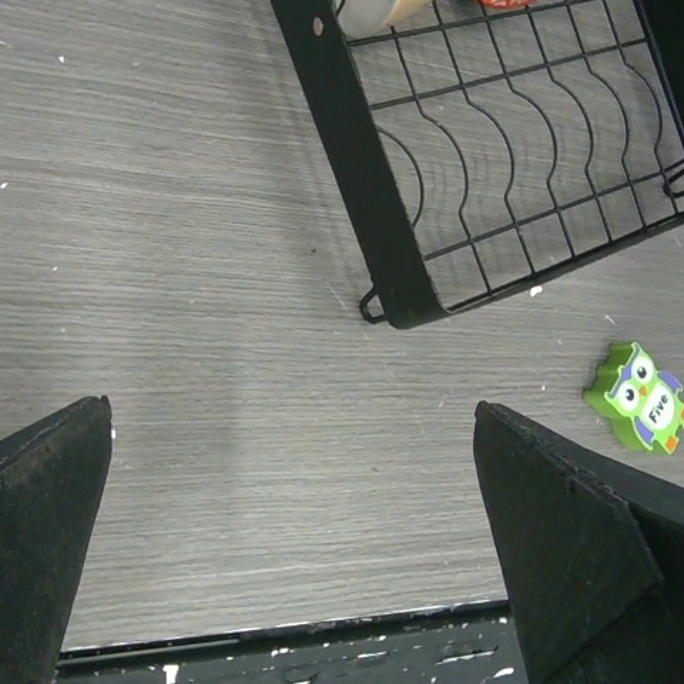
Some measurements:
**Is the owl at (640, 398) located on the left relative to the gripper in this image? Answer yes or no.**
no

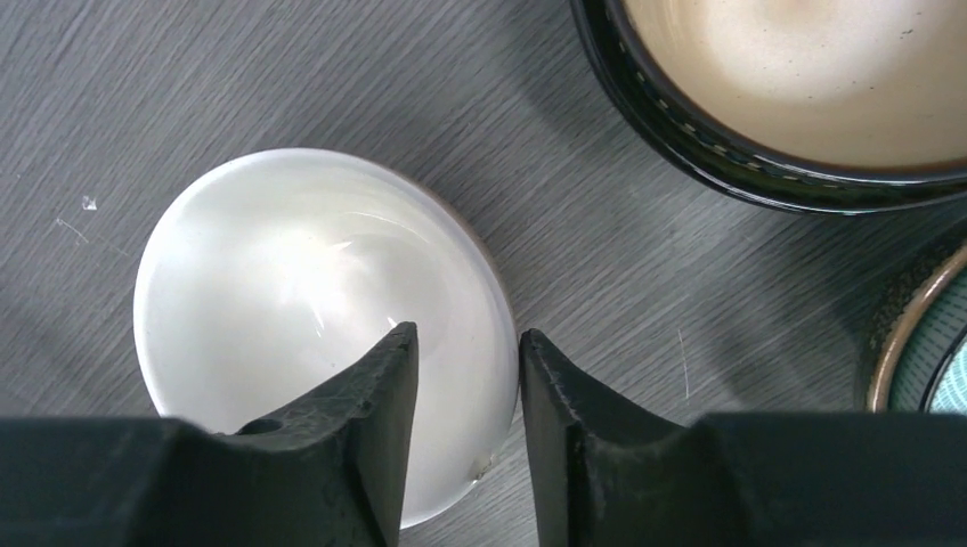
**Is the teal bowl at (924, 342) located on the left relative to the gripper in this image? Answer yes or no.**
no

